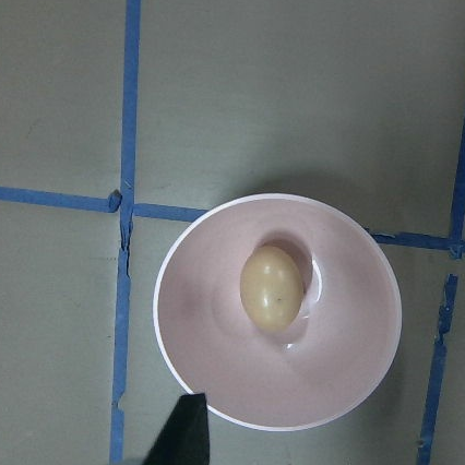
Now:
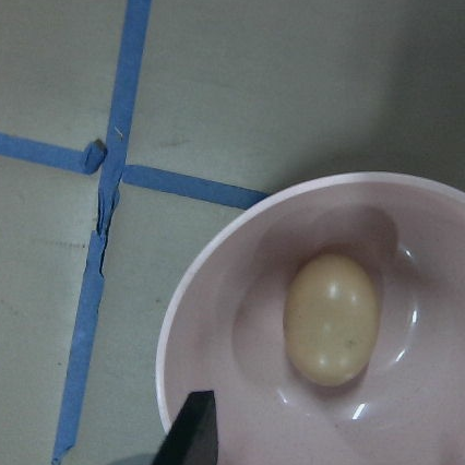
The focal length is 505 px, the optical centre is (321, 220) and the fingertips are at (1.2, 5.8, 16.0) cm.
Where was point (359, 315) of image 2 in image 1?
[283, 282]
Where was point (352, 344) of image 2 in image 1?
[280, 300]
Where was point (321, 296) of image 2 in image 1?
[259, 273]
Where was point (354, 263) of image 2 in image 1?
[280, 250]
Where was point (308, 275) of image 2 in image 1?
[251, 261]
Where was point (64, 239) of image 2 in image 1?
[103, 255]
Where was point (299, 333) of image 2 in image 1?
[247, 298]
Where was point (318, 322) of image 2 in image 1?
[258, 289]
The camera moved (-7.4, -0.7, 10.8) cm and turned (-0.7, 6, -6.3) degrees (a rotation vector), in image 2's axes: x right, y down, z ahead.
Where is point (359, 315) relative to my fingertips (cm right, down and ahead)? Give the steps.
Match in image 1: (283, 282)
Lens distortion: small
Corrected for the turn = (283, 282) rotated by (0.7, -6, 6.3) degrees = (223, 269)
Disparity in x = 223 - 359 = -136 px
Pixels from centre = 223 - 321 = -98 px
Depth = (focal length × move right - pixels from centre × move ahead) / disparity = (505 × (-7.4) - (-98) × 10.8) / (-136) = (-3737 - (-1058.4)) / (-136) = -2678.6 / (-136) = 19.7 cm
Right of the camera = (x - centre x) × depth / focal length = (359 - 321) × 19.7 / 505 = 1.5 cm
Down from the camera = (y - centre y) × depth / focal length = (315 - 220) × 19.7 / 505 = 3.7 cm
From the fingertips = (right, down, depth) - fingertips = (1.5, 3.7, 19.7) - (1.2, 5.8, 16.0) = (0.3, -2.1, 3.7) cm
Would closing now pinch that exact spot? no
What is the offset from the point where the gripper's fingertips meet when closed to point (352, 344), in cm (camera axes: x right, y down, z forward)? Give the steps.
Match in image 1: (280, 300)
Lens distortion: small
Corrected for the turn = (280, 300) rotated by (0.7, -6, 6.3) degrees = (218, 287)
Disparity in x = 218 - 352 = -134 px
Pixels from centre = 218 - 321 = -103 px
Depth = (focal length × move right - pixels from centre × move ahead) / disparity = (505 × (-7.4) - (-103) × 10.8) / (-134) = (-3737 - (-1112.4)) / (-134) = -2624.6 / (-134) = 19.6 cm
Right of the camera = (x - centre x) × depth / focal length = (352 - 321) × 19.6 / 505 = 1.2 cm
Down from the camera = (y - centre y) × depth / focal length = (344 - 220) × 19.6 / 505 = 4.8 cm
From the fingertips = (right, down, depth) - fingertips = (1.2, 4.8, 19.6) - (1.2, 5.8, 16.0) = (0.0, -1.0, 3.6) cm
Would closing now pinch that exact spot? no
